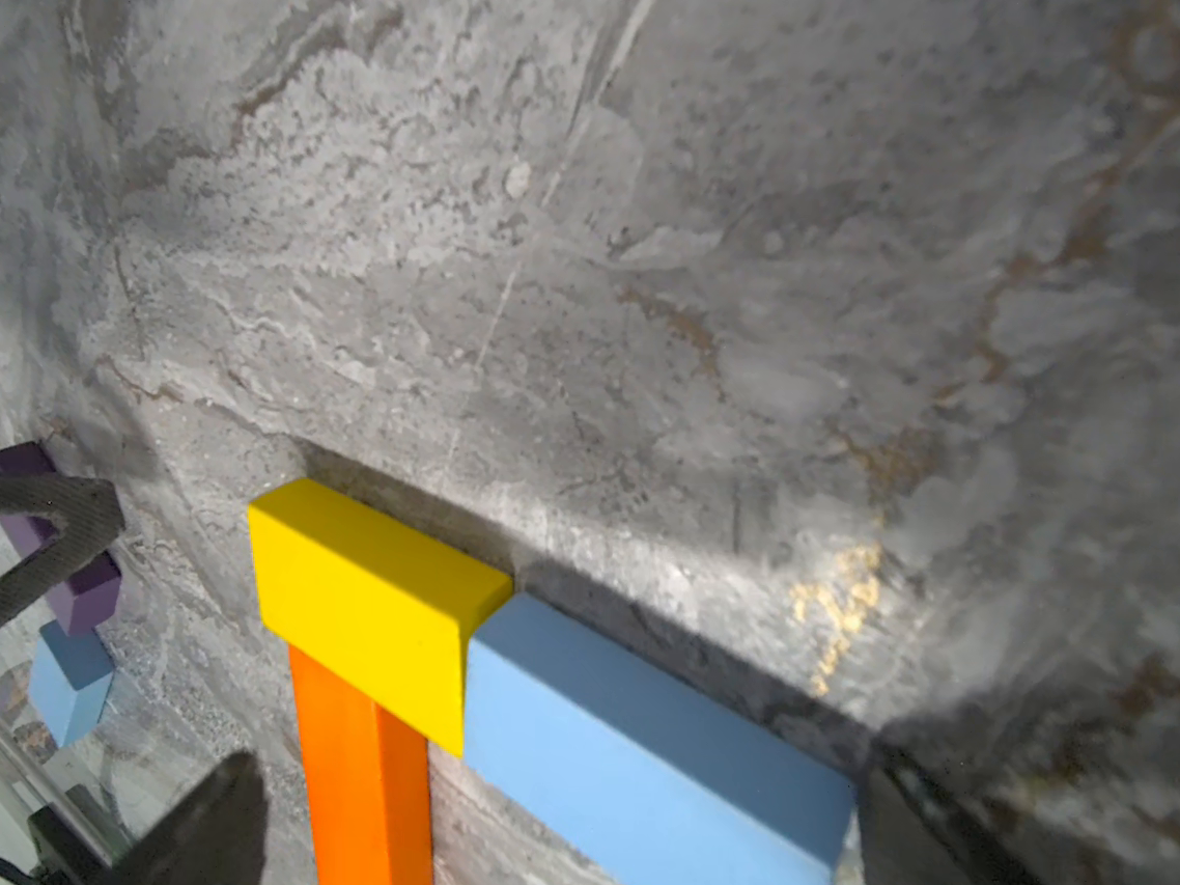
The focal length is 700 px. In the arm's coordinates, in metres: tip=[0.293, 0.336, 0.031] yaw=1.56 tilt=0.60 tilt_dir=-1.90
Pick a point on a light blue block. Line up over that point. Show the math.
Light blue block: at (639, 757)
Where the gripper would land: (611, 746)
Gap right in the image ≈ 0.005 m
Gap up in the image ≈ 0.000 m
Image right, in the arm's axes = (cos(yaw), sin(yaw)) = (cos(1.56), sin(1.56)) = (0.011, 1.000)
Image up, in the arm's axes = (-sin(yaw), cos(yaw)) = (-1.000, 0.011)
Move = gap right × image right + gap up × image up = 0.005 × (0.011, 1.000) + 0.000 × (-1.000, 0.011) = (0.000, 0.005) m
Target = tip + move = (0.293, 0.336) + (0.000, 0.005) = (0.293, 0.341) m
Length of the move = √(0.000² + 0.005²) = 0.005 m
Lined up to begin with (within 0.02 m)? 0.005 < 0.02, so yes
